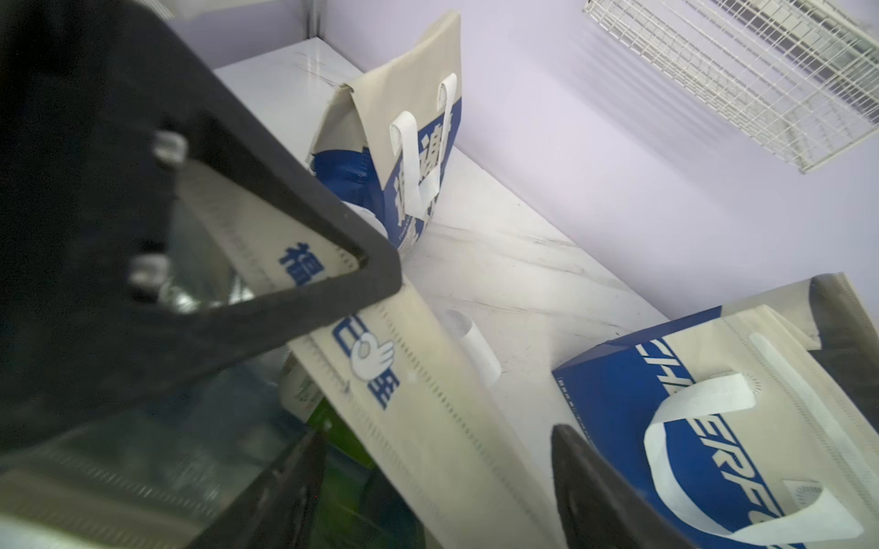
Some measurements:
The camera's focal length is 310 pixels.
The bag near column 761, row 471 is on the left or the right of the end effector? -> Going by the photo, right.
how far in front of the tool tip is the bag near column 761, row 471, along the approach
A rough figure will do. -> 10 centimetres in the pointing direction.
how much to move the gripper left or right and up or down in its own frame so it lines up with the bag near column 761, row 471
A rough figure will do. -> It's 28 centimetres right and 17 centimetres down.
